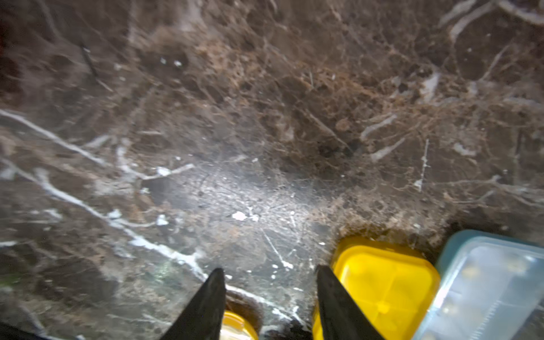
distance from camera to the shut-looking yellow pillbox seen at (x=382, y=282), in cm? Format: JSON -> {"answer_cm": 13.2}
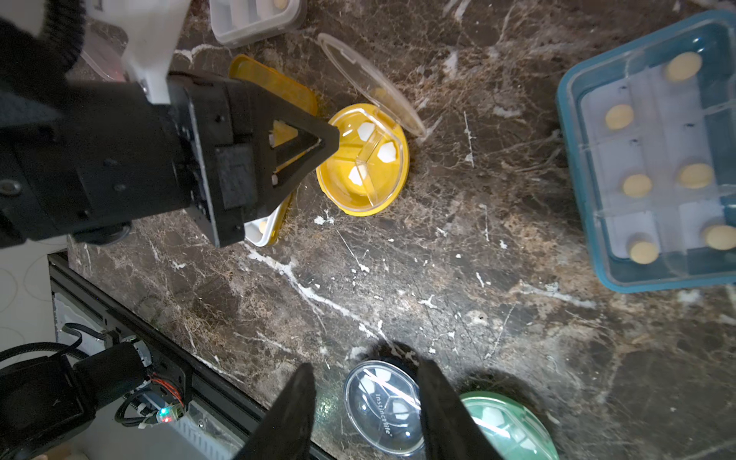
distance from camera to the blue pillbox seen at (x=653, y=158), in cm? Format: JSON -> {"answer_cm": 13.2}
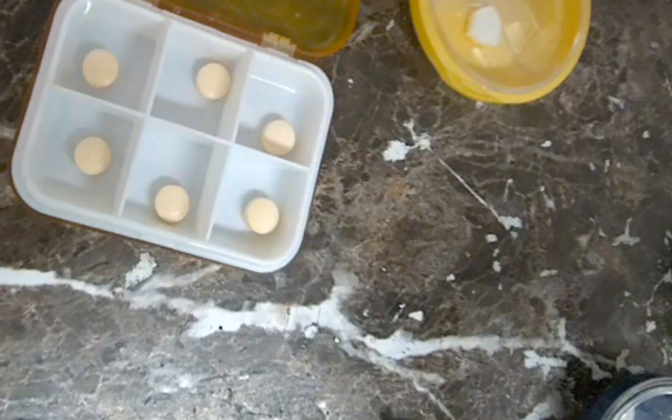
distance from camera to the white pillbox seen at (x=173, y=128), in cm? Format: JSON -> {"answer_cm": 17.9}
